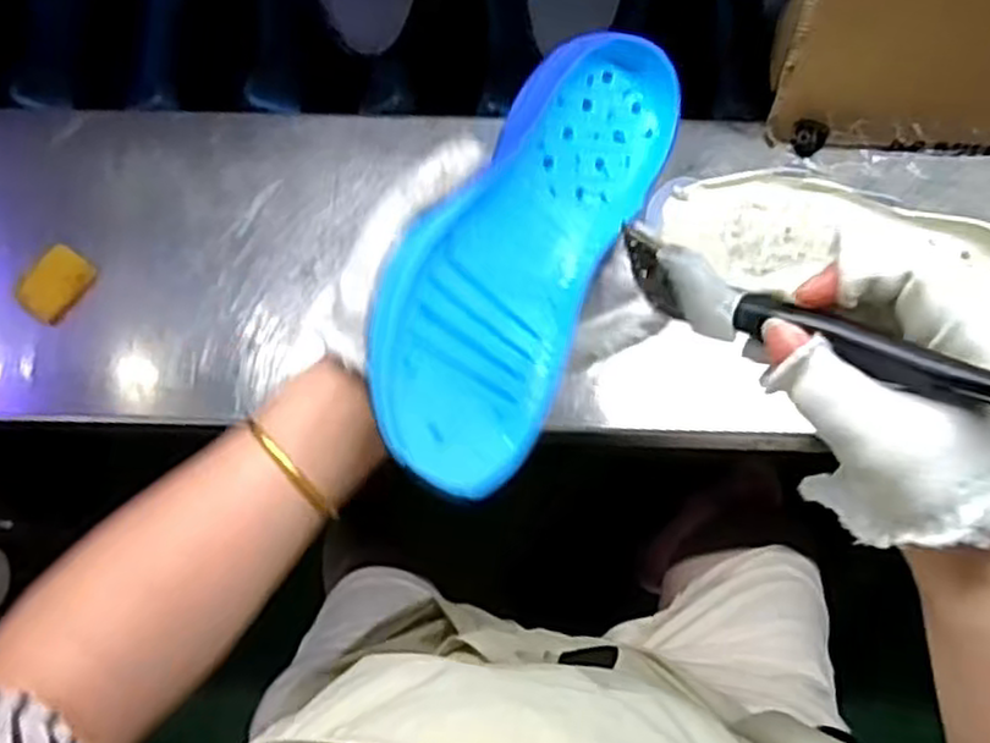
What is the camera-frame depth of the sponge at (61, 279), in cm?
60.7
